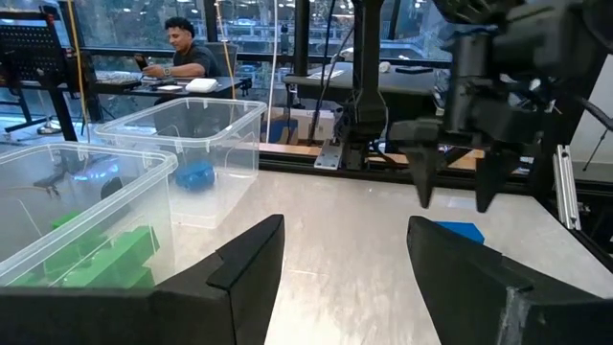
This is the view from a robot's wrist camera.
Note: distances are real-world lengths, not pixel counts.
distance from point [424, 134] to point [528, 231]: 12.0 in
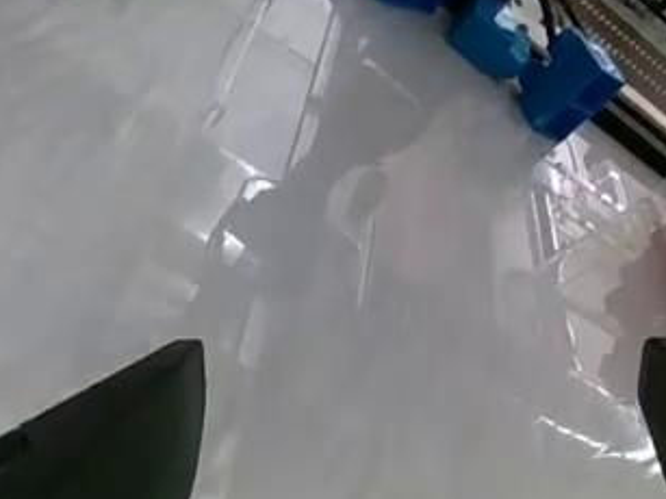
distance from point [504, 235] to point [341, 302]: 5.9 in
